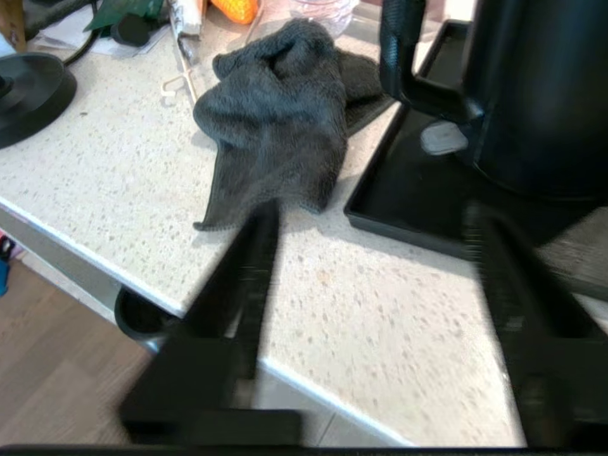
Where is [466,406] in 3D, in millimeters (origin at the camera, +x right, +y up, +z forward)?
(84, -92, 202)

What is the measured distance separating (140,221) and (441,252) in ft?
0.714

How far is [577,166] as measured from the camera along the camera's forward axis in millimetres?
230

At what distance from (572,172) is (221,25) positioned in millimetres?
392

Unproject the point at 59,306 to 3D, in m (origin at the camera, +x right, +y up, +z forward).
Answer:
(-0.751, -0.242, 1.320)

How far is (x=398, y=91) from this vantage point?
0.232 metres

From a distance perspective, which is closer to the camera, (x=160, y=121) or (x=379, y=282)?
(x=379, y=282)

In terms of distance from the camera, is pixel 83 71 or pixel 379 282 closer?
pixel 379 282

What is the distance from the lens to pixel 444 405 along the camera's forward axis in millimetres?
204

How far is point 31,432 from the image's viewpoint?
112.7 cm

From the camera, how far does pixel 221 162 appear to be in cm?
33.0

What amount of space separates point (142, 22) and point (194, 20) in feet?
0.233

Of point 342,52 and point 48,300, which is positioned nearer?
point 342,52

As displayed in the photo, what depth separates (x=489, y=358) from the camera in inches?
8.34

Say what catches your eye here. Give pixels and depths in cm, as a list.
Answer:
- black tray (415,209): 26.8 cm

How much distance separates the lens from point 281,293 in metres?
0.259

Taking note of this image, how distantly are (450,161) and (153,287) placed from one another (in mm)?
222

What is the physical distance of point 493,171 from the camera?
0.860 ft
